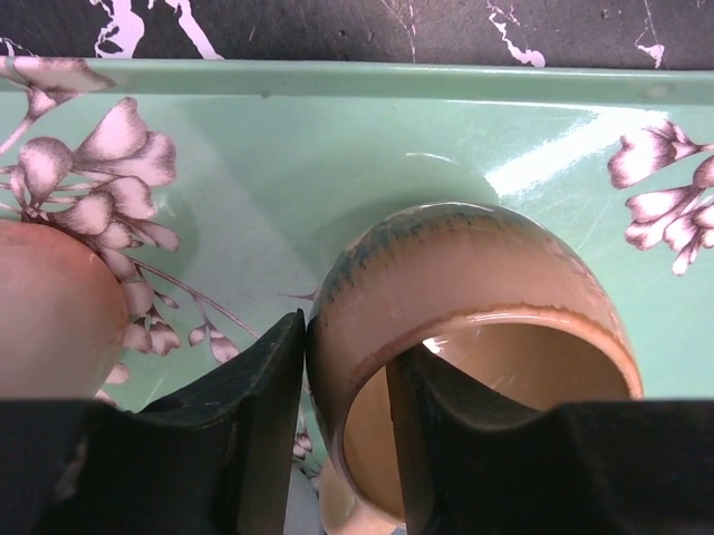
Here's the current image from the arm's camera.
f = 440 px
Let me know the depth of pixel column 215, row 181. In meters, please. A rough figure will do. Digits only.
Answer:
0.18
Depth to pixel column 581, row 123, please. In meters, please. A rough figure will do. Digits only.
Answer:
0.17
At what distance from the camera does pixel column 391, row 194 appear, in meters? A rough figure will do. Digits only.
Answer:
0.18
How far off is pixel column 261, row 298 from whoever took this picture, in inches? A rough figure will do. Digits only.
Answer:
8
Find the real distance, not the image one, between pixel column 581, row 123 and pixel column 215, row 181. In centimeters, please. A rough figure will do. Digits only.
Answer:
14
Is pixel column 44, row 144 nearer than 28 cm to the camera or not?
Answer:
yep
